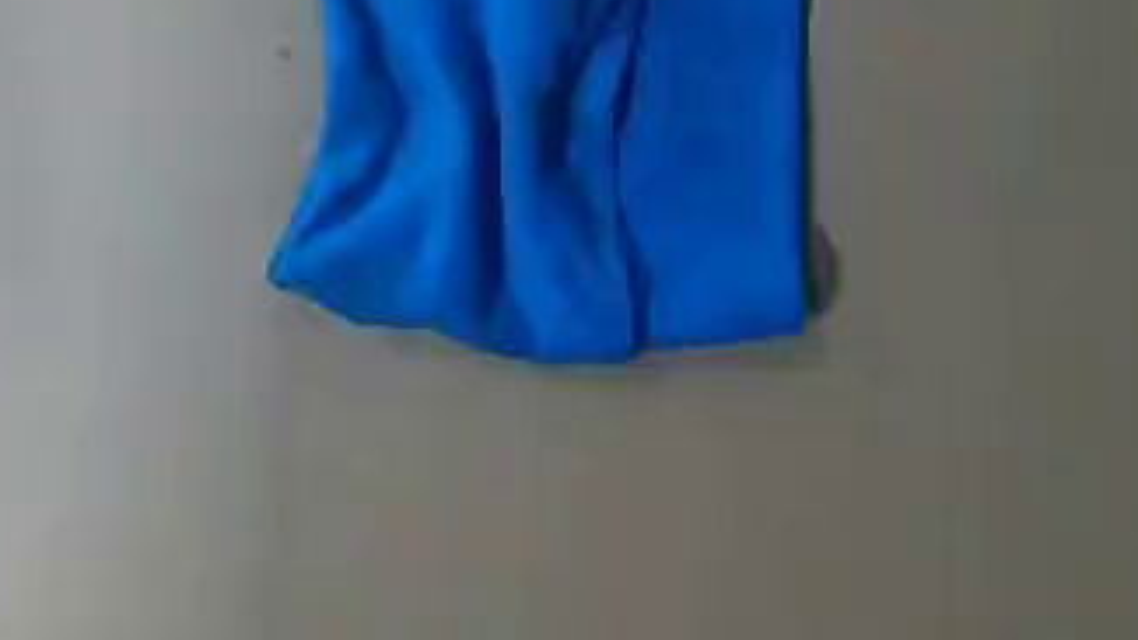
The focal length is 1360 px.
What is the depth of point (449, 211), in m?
0.404
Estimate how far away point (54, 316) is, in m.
0.437
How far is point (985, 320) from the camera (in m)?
0.425
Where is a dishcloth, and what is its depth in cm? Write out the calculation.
Position in the image: (565, 99)
Endpoints: (320, 23), (806, 36)
Size in pixels = √((806 - 320)² + (36 - 23)²) = 486 px
Actual size ≈ 14.3 cm
Depth = focal length × actual size / size in pixels = 1360 × 14.3 / 486 = 40.0 cm
